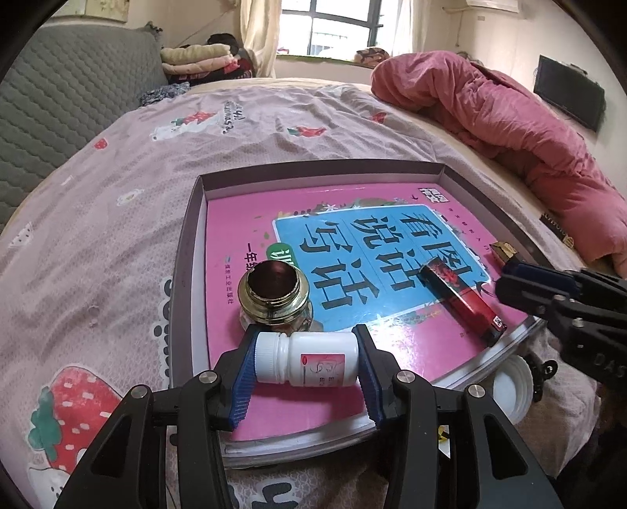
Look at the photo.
[INFO] the shallow grey tray at pixel (188,251) z-depth (inches): 5.8
[INFO] depth of the spot at pixel (144,124) (inches): 16.3
[INFO] the white pill bottle at pixel (310,362) camera depth (inches): 3.9
[INFO] the spot at pixel (352,71) camera distance (inches): 84.3
[INFO] farther one between the spot at pixel (276,461) and the spot at pixel (306,364): spot at pixel (306,364)
[INFO] true distance the white pill bottle at pixel (310,362) to the shallow grey tray at pixel (188,251) (inches): 4.2
[INFO] the spot at pixel (352,71) to the spot at pixel (341,429) dist (inches): 126.2
